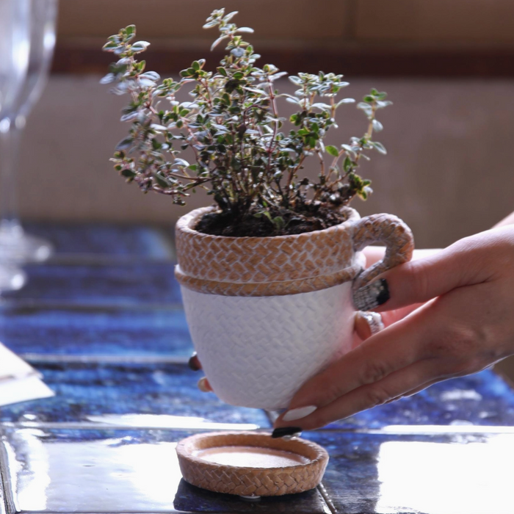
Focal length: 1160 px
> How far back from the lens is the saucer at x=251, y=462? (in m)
0.58m
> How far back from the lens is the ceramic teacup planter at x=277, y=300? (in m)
0.55m
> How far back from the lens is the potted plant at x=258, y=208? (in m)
0.57m
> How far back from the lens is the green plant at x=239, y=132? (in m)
0.55m
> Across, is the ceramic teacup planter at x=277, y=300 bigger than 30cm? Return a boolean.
false
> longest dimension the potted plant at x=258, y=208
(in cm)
18cm
